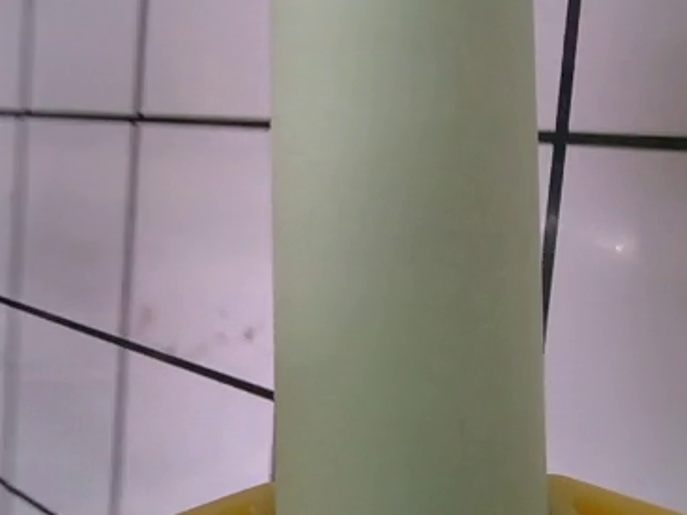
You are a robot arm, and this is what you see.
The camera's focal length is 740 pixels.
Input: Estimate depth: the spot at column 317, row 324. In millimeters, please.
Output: Approx. 64 mm.
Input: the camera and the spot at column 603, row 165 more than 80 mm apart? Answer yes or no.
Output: Yes.
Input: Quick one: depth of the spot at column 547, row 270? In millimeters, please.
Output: Approx. 206 mm.
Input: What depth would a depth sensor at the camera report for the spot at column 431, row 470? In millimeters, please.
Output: Approx. 60 mm.
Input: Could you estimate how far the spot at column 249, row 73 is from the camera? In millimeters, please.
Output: Approx. 282 mm.
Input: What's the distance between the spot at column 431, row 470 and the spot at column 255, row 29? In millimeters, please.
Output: Approx. 246 mm.
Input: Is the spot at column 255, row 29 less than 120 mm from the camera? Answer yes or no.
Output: No.
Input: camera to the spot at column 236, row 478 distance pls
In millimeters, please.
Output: Approx. 294 mm.
